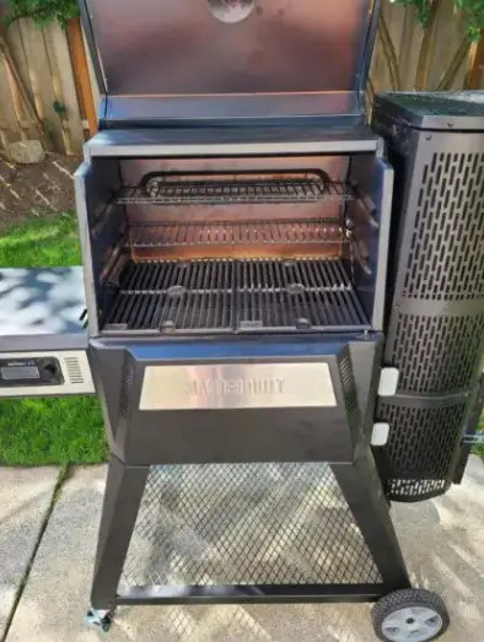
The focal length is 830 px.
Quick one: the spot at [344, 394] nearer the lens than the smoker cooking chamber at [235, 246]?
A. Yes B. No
A. Yes
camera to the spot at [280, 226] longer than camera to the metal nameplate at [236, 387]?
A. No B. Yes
B. Yes
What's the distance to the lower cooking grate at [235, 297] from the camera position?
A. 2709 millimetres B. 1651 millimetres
B. 1651 millimetres
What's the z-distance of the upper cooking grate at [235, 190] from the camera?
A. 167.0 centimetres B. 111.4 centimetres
A. 167.0 centimetres
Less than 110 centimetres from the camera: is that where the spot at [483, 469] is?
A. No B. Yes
A. No
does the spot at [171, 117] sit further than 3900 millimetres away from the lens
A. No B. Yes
A. No
